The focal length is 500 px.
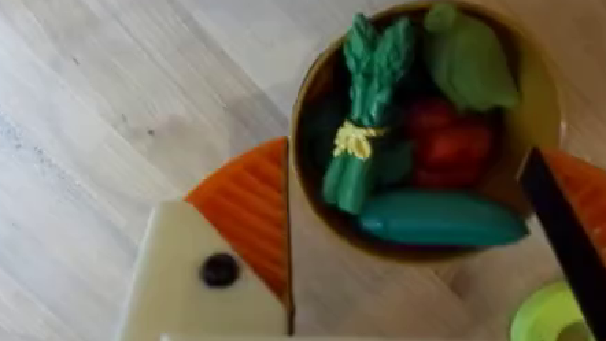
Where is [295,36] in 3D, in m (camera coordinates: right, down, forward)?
(-0.005, -0.095, 0.352)

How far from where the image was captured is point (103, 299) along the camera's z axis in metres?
0.375

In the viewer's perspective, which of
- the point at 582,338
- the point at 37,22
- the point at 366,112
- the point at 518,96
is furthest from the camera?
the point at 582,338

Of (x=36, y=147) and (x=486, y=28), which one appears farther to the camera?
(x=36, y=147)

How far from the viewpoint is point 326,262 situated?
0.379 metres

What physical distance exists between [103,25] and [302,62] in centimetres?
14.2

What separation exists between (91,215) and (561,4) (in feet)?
1.218

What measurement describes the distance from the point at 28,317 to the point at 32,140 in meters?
0.136

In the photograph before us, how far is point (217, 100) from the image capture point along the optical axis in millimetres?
356

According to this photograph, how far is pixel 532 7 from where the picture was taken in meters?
0.358

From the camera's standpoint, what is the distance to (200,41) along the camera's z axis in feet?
1.145

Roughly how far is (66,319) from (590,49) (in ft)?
1.430

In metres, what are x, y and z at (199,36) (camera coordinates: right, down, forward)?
(-0.073, -0.095, 0.349)

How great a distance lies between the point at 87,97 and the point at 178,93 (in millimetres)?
66

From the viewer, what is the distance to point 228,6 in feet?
1.137

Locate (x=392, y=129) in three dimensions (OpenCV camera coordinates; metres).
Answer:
(0.052, -0.024, 0.295)

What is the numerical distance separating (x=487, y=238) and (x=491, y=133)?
80mm

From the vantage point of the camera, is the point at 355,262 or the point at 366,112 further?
the point at 355,262

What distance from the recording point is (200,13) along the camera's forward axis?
346 millimetres

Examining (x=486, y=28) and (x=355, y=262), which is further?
(x=355, y=262)

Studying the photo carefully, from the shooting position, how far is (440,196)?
0.910 feet

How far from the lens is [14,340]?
0.377 metres

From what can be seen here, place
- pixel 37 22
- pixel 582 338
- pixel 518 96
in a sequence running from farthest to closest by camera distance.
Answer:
pixel 582 338, pixel 37 22, pixel 518 96
